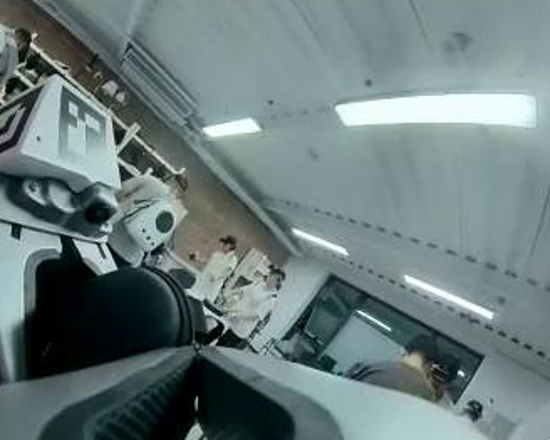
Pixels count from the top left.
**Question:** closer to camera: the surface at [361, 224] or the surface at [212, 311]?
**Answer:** The surface at [212, 311].

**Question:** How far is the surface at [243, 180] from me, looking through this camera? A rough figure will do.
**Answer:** 4.9 m.

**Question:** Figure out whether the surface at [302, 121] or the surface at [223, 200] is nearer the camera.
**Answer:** The surface at [302, 121].

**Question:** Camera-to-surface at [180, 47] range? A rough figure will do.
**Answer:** 2.6 m.

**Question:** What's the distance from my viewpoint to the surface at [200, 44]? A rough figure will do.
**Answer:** 2.4 m.

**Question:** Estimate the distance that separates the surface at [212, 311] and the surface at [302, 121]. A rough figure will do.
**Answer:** 2.3 m.

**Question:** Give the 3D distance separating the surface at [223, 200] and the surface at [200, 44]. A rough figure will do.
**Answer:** 3.0 m.

